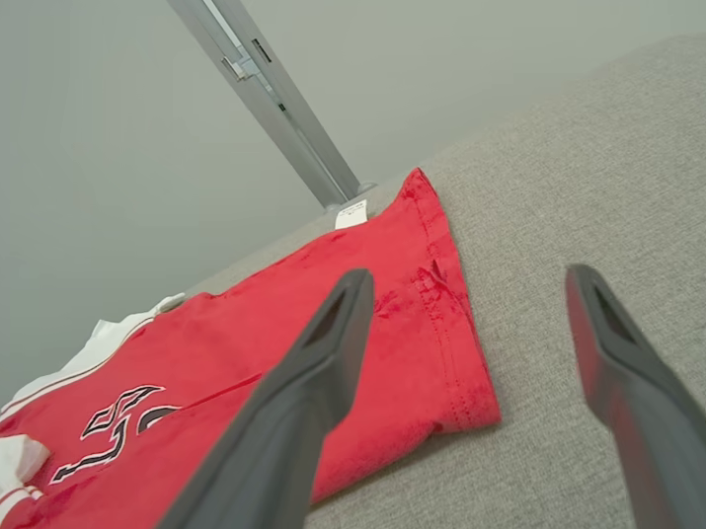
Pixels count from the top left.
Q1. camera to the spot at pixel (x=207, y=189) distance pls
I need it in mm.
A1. 741mm

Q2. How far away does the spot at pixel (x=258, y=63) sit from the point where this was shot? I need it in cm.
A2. 66.3cm

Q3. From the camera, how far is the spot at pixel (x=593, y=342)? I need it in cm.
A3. 8.0cm

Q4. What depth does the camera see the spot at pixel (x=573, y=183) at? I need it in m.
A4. 0.285m

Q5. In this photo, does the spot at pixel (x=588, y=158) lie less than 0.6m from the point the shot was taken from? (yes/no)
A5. yes

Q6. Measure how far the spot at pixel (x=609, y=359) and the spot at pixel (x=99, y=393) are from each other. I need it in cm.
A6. 39.4cm

